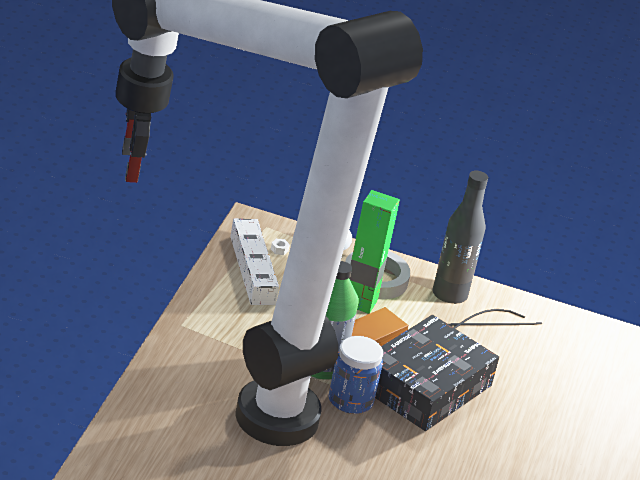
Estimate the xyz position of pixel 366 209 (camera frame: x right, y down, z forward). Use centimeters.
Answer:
(7.2, -4.7, 307.2)

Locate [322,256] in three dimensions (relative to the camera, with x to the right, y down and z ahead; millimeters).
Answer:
(3, 22, 2696)

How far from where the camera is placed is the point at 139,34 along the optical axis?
2866 millimetres

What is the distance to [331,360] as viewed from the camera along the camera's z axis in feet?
9.331

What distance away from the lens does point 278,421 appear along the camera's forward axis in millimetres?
2868

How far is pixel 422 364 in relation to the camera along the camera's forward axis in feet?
9.808

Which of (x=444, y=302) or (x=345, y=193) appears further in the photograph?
(x=444, y=302)

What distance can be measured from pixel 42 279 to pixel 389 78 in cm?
207.1

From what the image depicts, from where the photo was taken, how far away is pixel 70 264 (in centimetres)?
450.0

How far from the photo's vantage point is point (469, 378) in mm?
2986

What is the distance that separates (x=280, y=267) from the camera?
3.237 metres

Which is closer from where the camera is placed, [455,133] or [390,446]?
[390,446]

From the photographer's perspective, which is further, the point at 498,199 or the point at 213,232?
the point at 498,199

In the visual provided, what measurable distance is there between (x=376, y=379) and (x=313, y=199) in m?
0.398

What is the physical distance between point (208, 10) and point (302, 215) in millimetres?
319

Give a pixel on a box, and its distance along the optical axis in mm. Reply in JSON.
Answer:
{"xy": [433, 372], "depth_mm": 2978}

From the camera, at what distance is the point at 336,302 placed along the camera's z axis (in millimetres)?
2943

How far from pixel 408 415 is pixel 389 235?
30.5 cm
